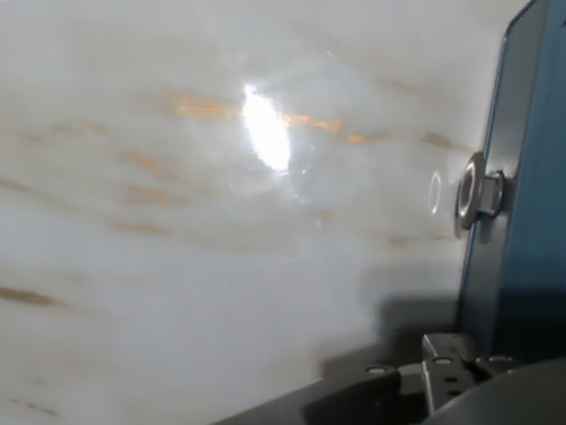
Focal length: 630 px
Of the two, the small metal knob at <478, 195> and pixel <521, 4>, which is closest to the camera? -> small metal knob at <478, 195>
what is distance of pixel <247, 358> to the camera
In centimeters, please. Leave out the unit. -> 36.9
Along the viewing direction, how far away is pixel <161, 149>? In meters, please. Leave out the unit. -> 0.373
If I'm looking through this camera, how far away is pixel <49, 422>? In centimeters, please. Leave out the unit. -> 37.5
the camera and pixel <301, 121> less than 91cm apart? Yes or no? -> Yes.
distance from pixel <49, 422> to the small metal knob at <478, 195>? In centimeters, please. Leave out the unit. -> 27.0
